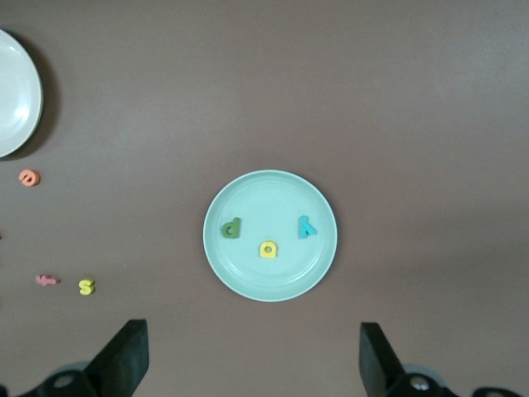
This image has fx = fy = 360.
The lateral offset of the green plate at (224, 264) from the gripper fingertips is 7.1 cm to the left.
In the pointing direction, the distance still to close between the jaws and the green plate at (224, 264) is 38.4 cm.
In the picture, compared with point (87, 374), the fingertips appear higher.
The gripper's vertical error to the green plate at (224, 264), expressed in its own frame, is 8.5 cm down.
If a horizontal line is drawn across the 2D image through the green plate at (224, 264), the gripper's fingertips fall below it.
